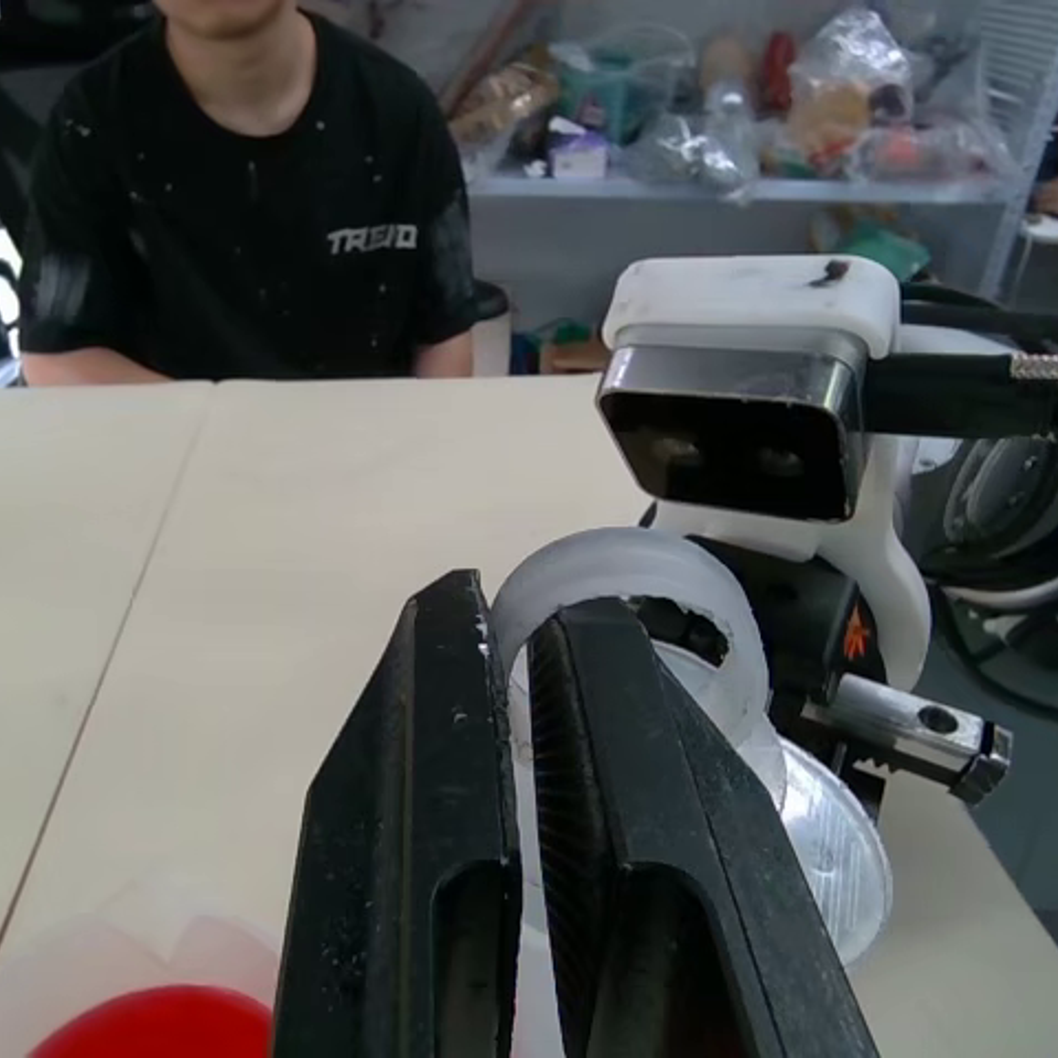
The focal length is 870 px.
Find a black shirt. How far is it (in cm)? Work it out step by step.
Location: (241, 186)
Opposite edges: (31, 198), (463, 198)
Size in the image = 463 - 31 = 432 px
Physical size ≈ 43.6 cm
Distance = focal length * physical size / size in the image = 870 * 43.6 / 432 = 87.8 cm
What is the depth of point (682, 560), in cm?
9.4
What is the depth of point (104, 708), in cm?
39.0
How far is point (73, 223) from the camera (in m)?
0.842
